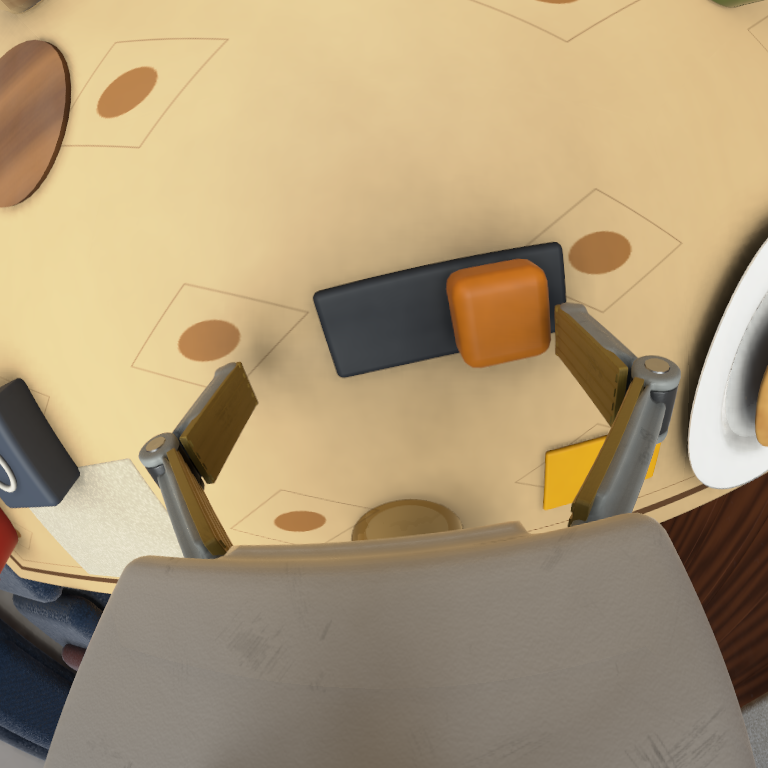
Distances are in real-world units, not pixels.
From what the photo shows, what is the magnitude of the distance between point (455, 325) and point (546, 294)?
44 millimetres

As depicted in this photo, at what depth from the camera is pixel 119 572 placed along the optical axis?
32.8 cm

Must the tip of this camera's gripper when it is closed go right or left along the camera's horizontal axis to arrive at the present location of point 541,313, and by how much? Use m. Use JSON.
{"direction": "right", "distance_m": 0.064}

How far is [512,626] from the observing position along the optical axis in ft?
0.125

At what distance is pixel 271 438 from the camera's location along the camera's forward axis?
23.3 cm

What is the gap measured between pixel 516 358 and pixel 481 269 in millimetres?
44

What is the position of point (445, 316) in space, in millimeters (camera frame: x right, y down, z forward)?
(31, -34, 190)

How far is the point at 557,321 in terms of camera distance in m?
0.155

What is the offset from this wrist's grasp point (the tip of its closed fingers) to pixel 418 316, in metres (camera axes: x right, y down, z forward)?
(0.011, -0.021, 0.018)

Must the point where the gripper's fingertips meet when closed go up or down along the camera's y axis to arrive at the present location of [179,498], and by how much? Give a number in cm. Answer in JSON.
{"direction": "down", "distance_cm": 4.6}

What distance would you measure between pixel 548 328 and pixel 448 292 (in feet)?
0.161

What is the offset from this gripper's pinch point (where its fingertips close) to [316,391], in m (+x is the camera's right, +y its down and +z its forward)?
(-0.044, 0.017, 0.044)

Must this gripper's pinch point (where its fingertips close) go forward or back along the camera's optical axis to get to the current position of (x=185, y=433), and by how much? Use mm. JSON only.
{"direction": "back", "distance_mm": 43}

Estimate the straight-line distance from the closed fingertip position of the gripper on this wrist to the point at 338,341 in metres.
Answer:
0.039

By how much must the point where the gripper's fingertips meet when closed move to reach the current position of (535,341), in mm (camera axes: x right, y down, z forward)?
(63, -6, -5)

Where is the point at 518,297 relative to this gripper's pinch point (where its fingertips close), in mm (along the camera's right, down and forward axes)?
(52, -24, -15)

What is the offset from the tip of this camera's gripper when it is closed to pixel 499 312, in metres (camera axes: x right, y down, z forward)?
(0.044, -0.018, -0.012)

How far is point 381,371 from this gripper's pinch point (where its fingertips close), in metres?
0.040

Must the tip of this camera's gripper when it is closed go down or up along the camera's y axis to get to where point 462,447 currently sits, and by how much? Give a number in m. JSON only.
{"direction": "down", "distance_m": 0.053}

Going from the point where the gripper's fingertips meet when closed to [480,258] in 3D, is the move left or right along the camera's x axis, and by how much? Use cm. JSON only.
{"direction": "right", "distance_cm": 4.1}
